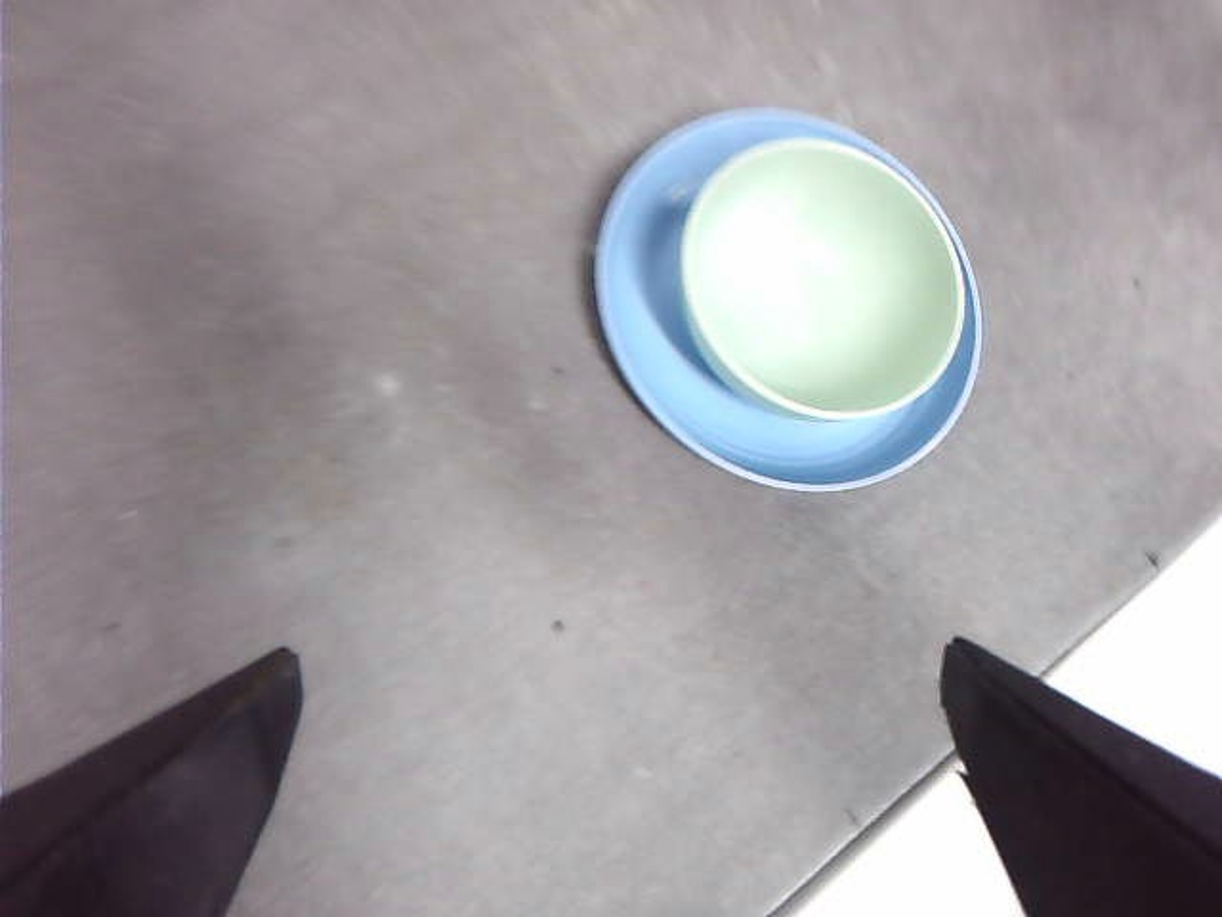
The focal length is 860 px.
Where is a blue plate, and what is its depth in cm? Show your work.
Location: (778, 449)
Edges: (644, 156), (935, 446)
Size in pixels = √((935 − 644)² + (446 − 156)²) = 411 px
Physical size ≈ 20.4 cm
Depth = focal length × physical size / size in pixels = 860 × 20.4 / 411 = 42.7 cm
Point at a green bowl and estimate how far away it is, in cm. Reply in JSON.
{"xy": [821, 266], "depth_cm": 47.2}
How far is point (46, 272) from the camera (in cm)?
38.8
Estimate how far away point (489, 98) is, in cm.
45.5
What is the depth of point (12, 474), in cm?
36.4
